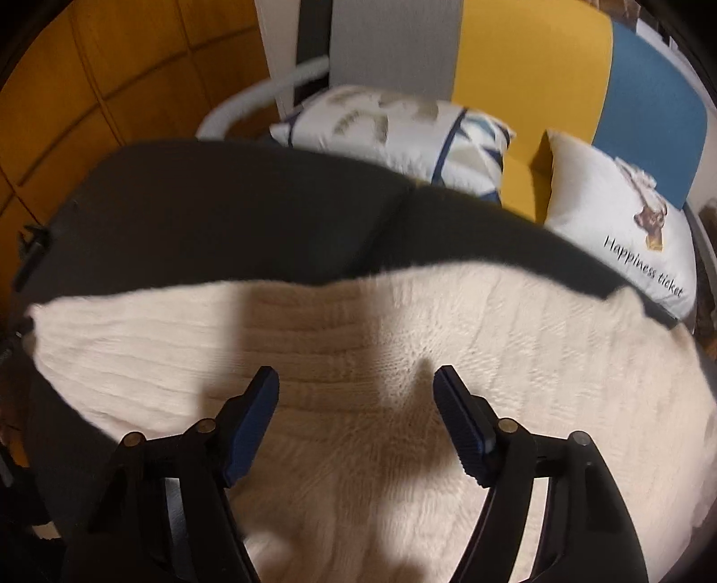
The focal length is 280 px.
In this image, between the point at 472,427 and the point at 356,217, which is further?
the point at 356,217

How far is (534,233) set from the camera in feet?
0.651

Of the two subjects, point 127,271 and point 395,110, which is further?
point 395,110

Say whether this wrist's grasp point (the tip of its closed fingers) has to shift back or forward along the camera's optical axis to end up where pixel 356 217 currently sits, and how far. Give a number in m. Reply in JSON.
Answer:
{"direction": "forward", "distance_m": 0.086}

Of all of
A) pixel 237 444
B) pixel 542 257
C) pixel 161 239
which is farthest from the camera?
pixel 161 239

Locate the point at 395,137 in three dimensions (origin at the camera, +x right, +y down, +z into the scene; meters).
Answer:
(0.076, -0.304, 0.444)

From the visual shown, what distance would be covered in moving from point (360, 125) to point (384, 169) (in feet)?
1.005

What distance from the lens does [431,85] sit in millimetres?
537

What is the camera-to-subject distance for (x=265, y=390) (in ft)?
0.315

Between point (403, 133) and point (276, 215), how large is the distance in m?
0.359

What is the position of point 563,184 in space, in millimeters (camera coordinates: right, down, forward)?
(427, -237, 406)

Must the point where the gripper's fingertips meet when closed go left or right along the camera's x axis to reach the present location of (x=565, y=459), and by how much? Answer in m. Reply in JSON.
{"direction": "right", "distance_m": 0.064}

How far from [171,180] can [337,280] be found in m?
0.302

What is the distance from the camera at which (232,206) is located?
0.239 m

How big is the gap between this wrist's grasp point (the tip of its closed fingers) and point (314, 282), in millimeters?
82

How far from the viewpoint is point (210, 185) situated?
0.868 ft

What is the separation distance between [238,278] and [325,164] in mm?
150

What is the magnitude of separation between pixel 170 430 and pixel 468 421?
0.551 feet

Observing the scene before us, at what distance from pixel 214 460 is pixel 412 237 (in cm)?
18.9

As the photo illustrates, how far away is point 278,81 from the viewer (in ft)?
1.697

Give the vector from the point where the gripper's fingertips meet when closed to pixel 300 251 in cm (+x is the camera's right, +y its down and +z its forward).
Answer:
(-4.2, -7.4, 7.3)

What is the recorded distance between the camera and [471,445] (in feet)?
0.233

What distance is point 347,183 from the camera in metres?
0.238

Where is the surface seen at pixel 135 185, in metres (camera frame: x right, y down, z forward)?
(-0.355, -0.186, 0.311)

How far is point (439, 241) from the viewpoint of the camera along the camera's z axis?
19.8 cm

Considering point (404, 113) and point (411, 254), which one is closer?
point (411, 254)

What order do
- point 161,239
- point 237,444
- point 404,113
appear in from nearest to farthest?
point 237,444, point 161,239, point 404,113
